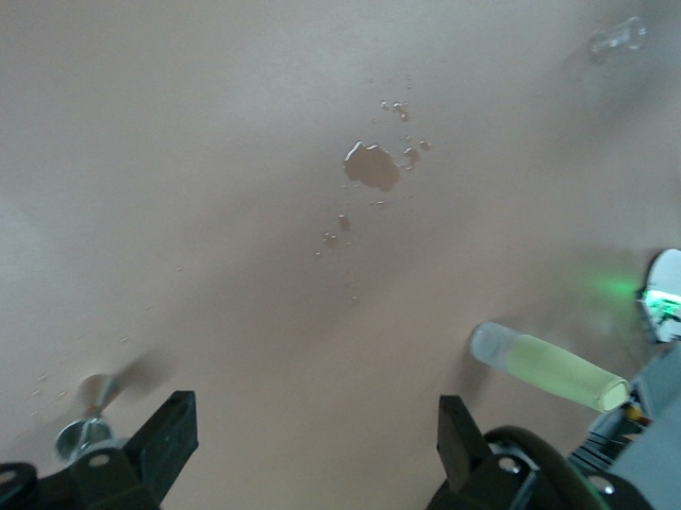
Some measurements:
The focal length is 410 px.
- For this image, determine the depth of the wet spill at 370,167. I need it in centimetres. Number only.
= 59.1
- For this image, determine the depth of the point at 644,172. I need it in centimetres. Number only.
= 87.0
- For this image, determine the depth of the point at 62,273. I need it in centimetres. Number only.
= 44.8
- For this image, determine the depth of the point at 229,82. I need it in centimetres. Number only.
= 49.4
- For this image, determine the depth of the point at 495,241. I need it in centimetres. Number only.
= 71.4
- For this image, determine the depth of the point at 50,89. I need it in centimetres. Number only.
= 42.1
